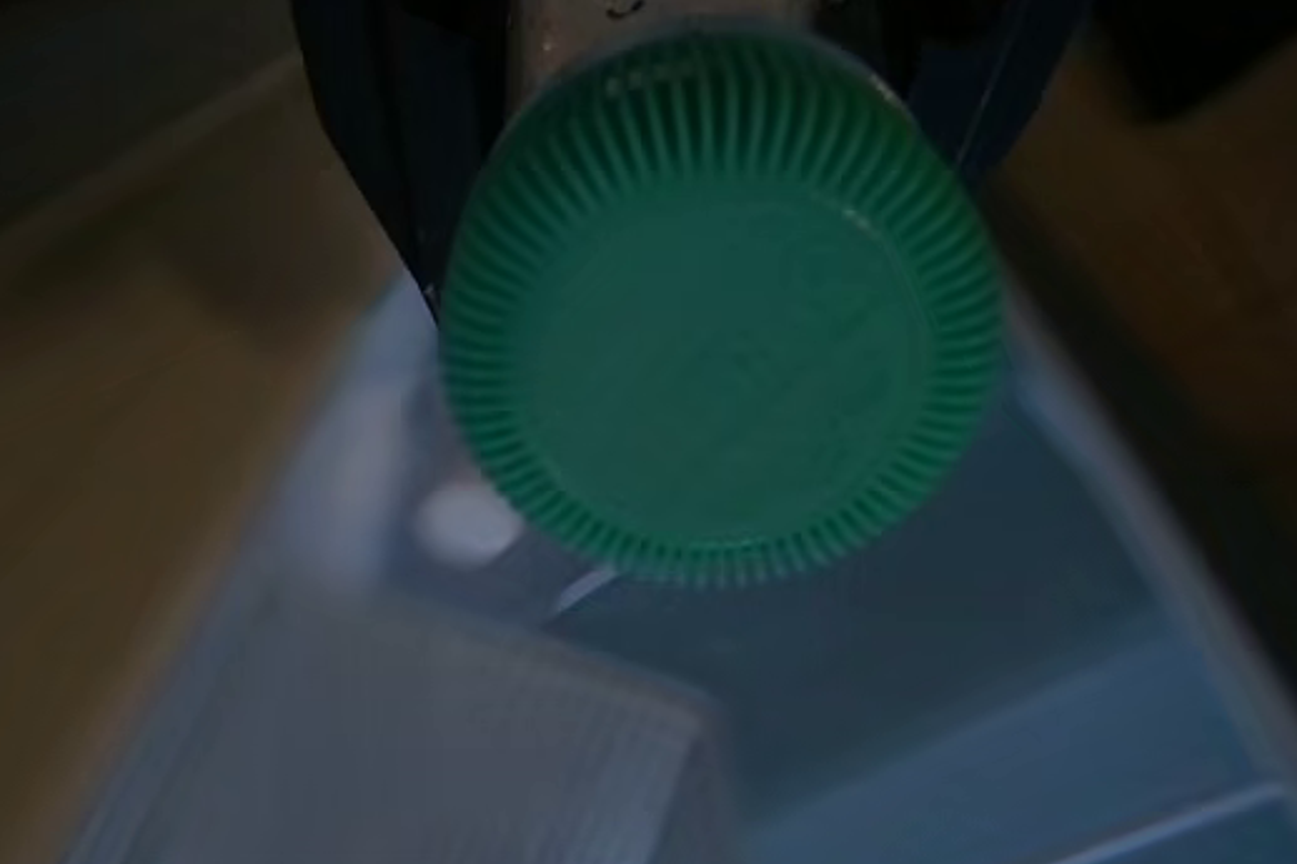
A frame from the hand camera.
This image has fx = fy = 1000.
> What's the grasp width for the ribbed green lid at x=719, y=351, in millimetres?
I'd say 35 mm.
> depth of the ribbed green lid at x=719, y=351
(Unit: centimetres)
Roughly 6.5 cm from the viewpoint.
